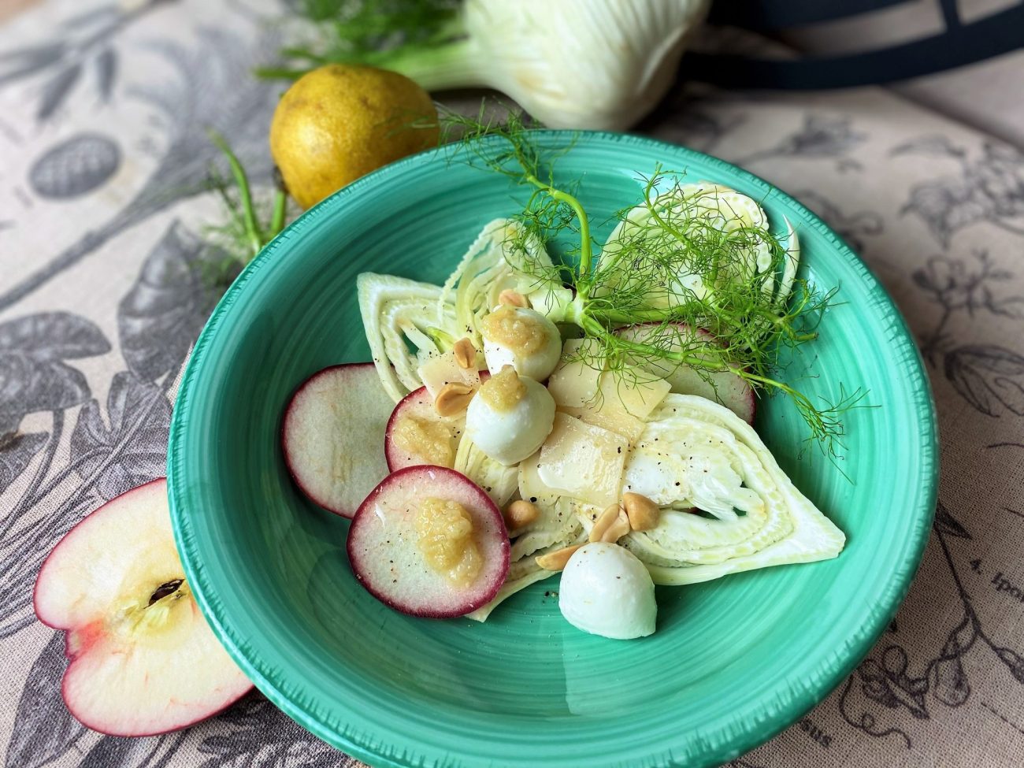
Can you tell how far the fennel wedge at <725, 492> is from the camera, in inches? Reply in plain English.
The distance between the lens and the fennel wedge at <725, 492> is 13.0 inches.
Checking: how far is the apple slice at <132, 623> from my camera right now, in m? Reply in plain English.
Along the camera's viewing axis, the apple slice at <132, 623> is 0.330 metres out.
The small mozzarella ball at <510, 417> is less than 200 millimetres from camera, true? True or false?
False.
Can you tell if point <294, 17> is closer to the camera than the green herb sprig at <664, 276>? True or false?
False.
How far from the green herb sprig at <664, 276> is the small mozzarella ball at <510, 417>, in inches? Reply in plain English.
The distance of the small mozzarella ball at <510, 417> from the green herb sprig at <664, 276> is about 2.7 inches.
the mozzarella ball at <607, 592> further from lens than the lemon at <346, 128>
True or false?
False.
